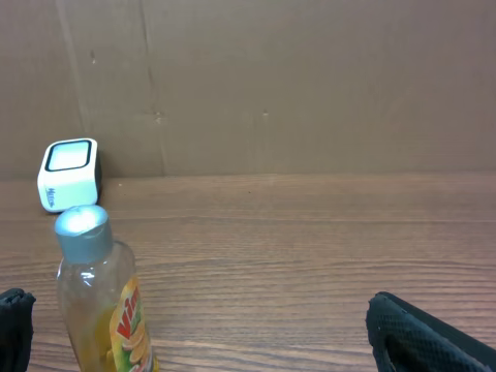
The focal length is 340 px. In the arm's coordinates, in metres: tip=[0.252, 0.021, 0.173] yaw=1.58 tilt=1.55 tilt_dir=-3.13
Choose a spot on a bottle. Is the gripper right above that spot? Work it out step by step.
Bottle: pixel (97, 278)
Going straight down, the gripper lands: below the picture
Gap right in the picture ≈ -0.072 m
Gap up in the picture ≈ 0.086 m
Picture right, in the arm's axes = (cos(yaw), sin(yaw)) = (cos(1.58), sin(1.58)) = (-0.009, 1.000)
Picture up, in the arm's axes = (-sin(yaw), cos(yaw)) = (-1.000, -0.009)
Move = gap right × picture right + gap up × picture up = -0.072 × (-0.009, 1.000) + 0.086 × (-1.000, -0.009) = (-0.085, -0.073) m
Goal = tip + move = (0.252, 0.021) + (-0.085, -0.073) = (0.167, -0.052) m
Distance to move = √((-0.085)² + (-0.073)²) = 0.112 m
Lined up (within 0.02 m)? 0.112 ≥ 0.02, so no
